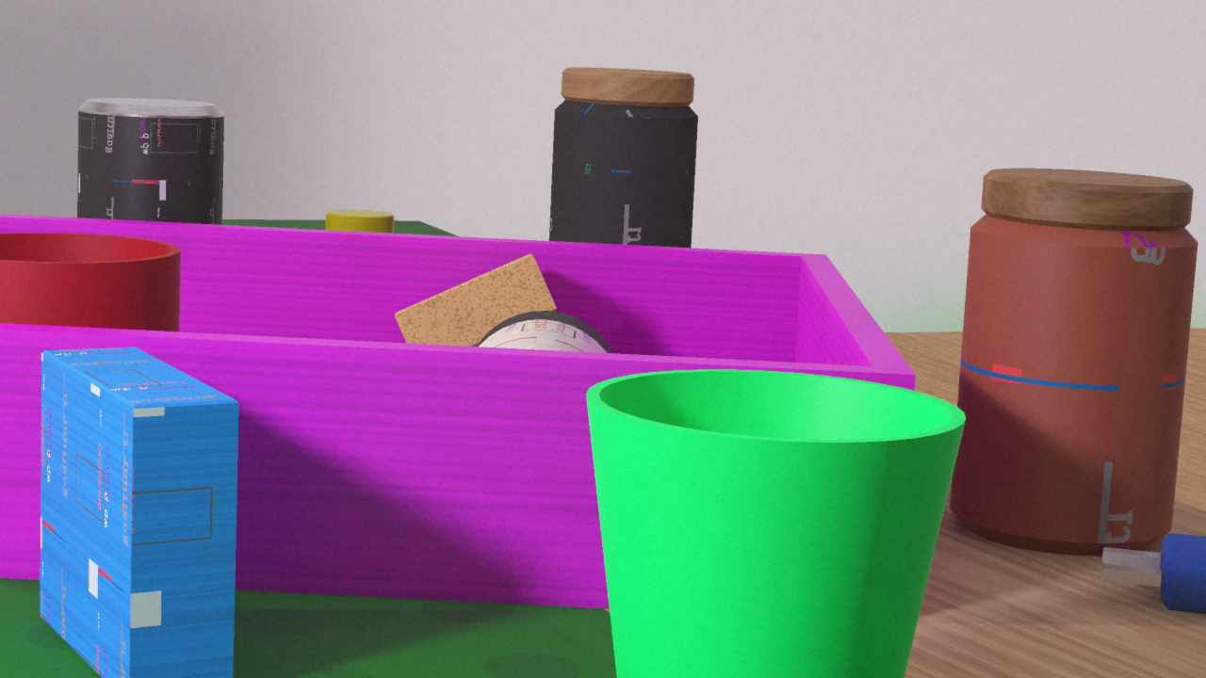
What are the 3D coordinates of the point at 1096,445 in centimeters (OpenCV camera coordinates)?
(16.5, 3.6, 71.3)

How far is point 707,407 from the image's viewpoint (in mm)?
541

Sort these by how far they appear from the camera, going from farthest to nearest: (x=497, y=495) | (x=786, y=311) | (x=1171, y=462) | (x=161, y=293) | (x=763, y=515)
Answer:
(x=786, y=311) → (x=1171, y=462) → (x=161, y=293) → (x=497, y=495) → (x=763, y=515)

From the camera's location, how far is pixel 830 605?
473 millimetres

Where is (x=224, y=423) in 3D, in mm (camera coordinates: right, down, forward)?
(-94, 21, 530)

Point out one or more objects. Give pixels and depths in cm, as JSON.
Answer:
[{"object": "box", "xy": [477, 305], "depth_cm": 82.2}]

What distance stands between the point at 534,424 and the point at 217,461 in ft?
0.401

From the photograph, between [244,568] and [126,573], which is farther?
[244,568]

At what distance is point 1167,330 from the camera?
715mm

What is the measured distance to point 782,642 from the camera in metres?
0.474

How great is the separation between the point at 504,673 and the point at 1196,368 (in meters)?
5.307

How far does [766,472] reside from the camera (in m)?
0.462

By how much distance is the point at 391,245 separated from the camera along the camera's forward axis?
0.909m

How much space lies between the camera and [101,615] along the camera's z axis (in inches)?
21.55

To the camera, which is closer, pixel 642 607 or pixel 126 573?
pixel 642 607

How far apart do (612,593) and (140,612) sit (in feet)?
0.393

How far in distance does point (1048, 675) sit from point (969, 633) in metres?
0.041

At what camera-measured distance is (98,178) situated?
3.163ft
